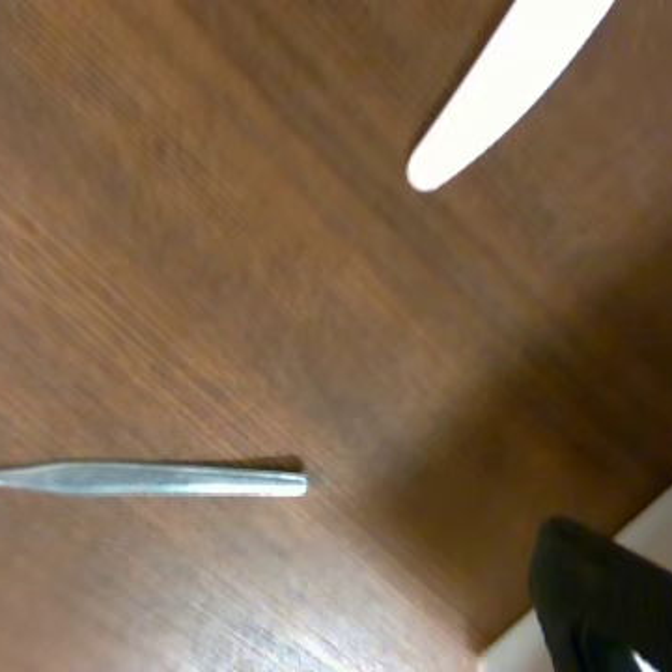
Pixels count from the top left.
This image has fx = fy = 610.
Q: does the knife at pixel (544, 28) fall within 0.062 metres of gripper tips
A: nope
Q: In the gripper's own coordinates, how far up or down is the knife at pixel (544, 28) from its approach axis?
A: 0.075 metres up
